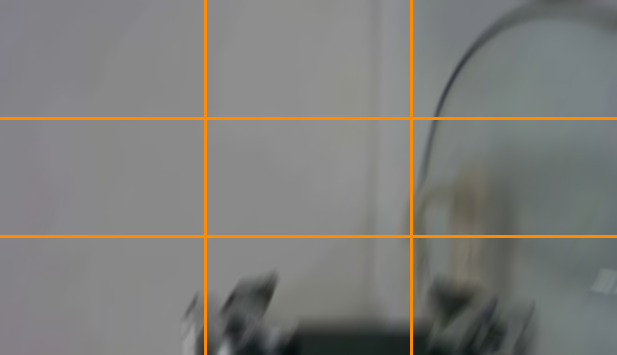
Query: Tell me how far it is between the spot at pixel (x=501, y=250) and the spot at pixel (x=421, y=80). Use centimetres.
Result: around 19.4 centimeters
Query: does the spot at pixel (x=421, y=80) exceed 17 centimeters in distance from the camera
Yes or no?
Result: yes
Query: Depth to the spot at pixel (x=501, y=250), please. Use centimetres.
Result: around 25.3 centimeters
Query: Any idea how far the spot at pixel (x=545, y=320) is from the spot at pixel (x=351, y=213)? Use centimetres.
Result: around 38.0 centimeters
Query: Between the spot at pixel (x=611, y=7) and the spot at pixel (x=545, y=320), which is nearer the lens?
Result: the spot at pixel (x=611, y=7)
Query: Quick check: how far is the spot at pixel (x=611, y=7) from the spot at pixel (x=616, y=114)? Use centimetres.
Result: around 4.7 centimeters
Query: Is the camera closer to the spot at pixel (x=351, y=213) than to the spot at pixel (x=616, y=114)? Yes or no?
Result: no
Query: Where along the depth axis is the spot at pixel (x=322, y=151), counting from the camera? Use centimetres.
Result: around 56.1 centimeters
